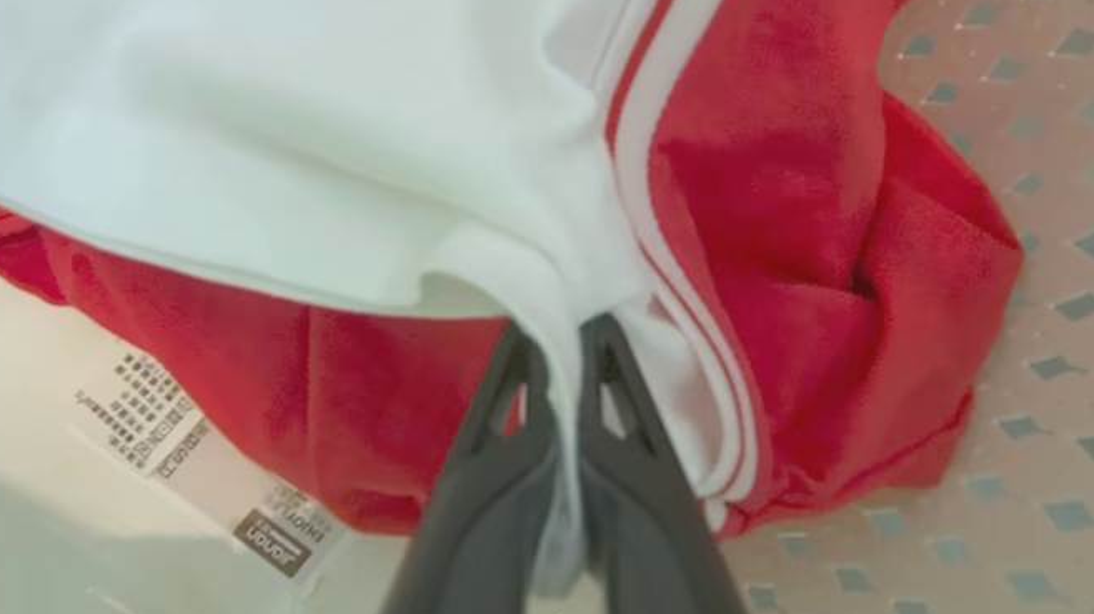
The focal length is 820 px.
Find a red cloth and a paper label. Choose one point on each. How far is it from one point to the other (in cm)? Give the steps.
Red cloth: at (838, 235), depth: about 14.0 cm
Paper label: at (134, 410), depth: about 17.1 cm
Offset across the image: about 14.1 cm
Depth offset = 17.1 - 14.0 = 3.1 cm
Total distance = sqrt(offset across the image^2 + depth offset^2) = sqrt(14.1^2 + 3.1^2) = 14.4 cm
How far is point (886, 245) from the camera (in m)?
0.149
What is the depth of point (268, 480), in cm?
17.7
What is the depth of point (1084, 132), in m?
0.148
